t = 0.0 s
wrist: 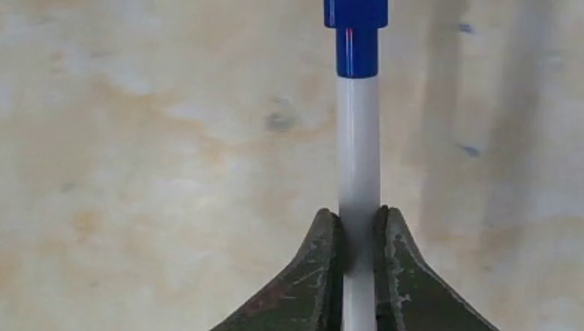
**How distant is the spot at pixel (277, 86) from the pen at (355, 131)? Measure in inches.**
3 inches

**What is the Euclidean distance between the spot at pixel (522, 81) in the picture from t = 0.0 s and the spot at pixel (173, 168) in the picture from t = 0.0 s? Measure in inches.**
5 inches

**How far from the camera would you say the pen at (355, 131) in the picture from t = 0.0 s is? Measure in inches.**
5 inches

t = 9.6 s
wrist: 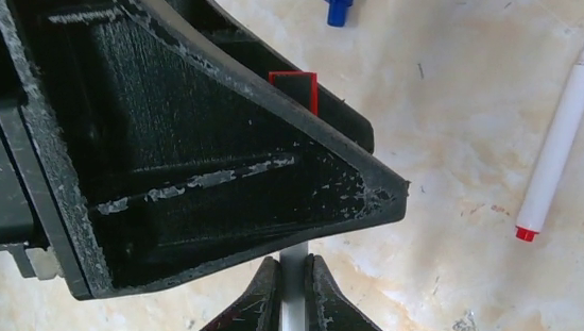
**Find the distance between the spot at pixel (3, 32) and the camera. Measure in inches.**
3 inches

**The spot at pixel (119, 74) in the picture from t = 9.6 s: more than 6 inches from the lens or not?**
no

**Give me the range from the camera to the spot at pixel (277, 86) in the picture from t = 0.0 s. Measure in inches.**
8 inches

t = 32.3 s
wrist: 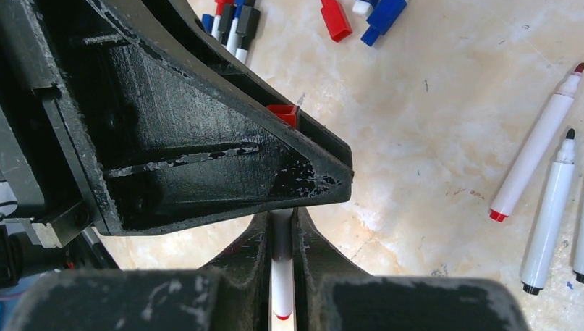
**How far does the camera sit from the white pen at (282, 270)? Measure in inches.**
5 inches

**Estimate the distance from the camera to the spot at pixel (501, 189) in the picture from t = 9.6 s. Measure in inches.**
8 inches

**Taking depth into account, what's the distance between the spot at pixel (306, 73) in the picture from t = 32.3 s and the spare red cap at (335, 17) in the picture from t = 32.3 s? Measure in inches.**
2 inches

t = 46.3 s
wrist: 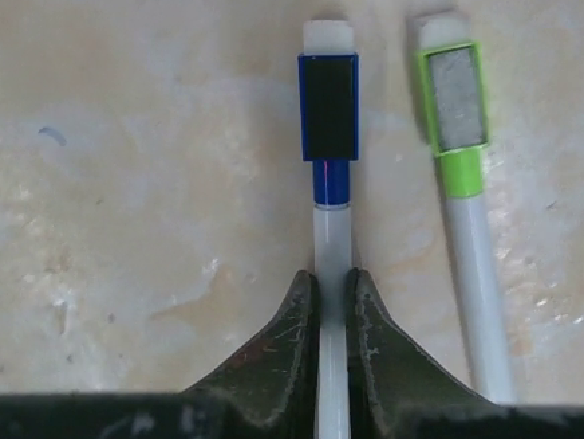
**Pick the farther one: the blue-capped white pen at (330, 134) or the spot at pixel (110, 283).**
the spot at pixel (110, 283)

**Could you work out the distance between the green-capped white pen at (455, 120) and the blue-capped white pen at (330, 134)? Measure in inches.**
1 inch

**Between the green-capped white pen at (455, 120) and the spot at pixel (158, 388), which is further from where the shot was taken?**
the spot at pixel (158, 388)

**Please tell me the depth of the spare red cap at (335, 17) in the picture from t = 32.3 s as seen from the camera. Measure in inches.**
8 inches

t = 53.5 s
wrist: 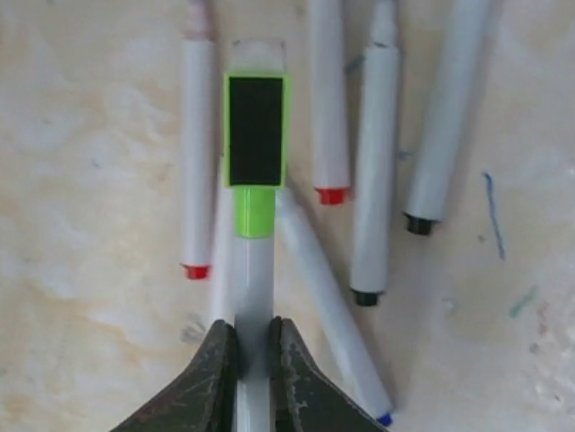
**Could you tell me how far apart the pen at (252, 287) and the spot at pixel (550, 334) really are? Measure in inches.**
4 inches

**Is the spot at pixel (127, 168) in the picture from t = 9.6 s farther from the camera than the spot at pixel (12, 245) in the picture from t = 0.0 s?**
no

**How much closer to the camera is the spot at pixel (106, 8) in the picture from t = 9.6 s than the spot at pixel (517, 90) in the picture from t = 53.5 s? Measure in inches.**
3 inches

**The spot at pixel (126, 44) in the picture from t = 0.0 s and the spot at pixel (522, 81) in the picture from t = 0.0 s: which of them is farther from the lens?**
the spot at pixel (126, 44) in the picture from t = 0.0 s

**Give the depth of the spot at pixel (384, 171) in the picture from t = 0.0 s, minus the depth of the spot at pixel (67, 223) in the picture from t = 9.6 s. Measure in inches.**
3 inches

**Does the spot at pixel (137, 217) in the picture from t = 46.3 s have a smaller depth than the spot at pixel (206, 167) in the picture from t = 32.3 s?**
no

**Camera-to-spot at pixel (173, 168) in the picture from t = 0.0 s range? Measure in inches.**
9 inches

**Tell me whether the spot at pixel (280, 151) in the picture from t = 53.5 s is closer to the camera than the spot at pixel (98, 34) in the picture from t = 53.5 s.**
yes

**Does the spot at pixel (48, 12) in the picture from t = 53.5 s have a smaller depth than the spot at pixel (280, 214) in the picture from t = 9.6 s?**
no

